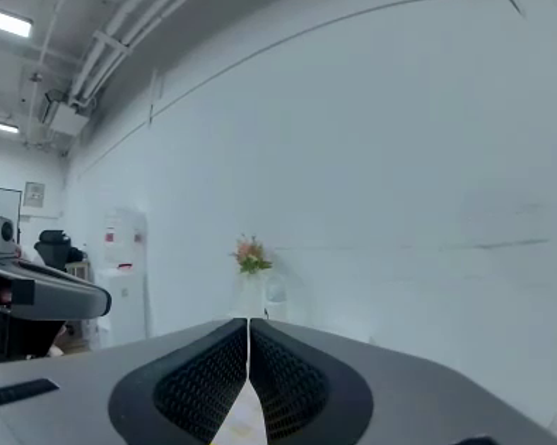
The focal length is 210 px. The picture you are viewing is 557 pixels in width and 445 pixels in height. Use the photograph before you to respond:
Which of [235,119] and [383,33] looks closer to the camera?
[383,33]

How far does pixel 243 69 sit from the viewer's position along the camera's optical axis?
3.288 ft

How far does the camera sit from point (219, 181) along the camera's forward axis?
3.427 feet

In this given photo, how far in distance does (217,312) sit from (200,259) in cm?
29.7

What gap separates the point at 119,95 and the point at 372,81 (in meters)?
2.867

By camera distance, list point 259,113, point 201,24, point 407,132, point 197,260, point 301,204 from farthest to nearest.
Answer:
1. point 201,24
2. point 197,260
3. point 259,113
4. point 301,204
5. point 407,132

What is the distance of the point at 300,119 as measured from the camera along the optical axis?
839 mm

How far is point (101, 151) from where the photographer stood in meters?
2.103

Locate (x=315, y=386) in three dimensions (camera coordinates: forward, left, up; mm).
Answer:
(66, -14, -58)

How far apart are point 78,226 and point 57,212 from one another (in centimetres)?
221.5

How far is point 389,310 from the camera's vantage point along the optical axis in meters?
0.657

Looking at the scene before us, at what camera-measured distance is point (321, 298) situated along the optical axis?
2.537 feet

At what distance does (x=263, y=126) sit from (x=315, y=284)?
28.37 inches

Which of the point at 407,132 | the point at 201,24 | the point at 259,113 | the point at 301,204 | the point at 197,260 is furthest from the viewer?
the point at 201,24

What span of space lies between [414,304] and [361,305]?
177 mm

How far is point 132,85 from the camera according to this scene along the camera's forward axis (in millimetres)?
1797

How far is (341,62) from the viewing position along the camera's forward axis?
0.748m

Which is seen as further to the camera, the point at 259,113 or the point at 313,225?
the point at 259,113

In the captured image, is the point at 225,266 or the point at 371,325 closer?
the point at 371,325

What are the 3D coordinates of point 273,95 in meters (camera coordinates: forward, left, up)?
(0.905, 0.013, 0.596)

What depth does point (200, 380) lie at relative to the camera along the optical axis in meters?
0.071

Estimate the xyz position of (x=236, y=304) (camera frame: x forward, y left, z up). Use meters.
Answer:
(0.911, 0.181, -0.368)

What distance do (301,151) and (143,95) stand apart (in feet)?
6.018
